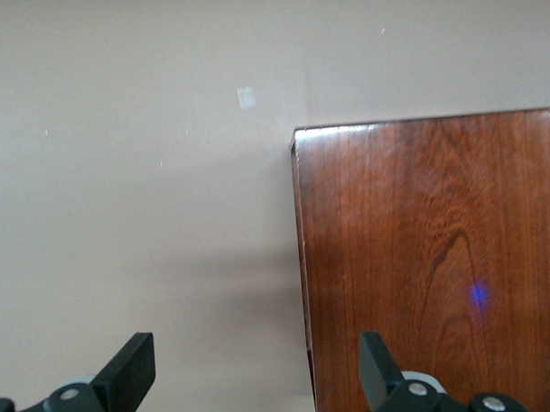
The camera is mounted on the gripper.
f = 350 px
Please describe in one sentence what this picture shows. Two dark gripper fingers are visible at the bottom edge, in front of a plain pale wall and a glossy reddish-brown wooden panel with a small blue spot of light on it.
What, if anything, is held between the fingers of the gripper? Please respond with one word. Nothing
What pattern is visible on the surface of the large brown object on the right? Wood grain
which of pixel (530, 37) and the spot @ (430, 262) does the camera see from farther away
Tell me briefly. The farther one is pixel (530, 37).
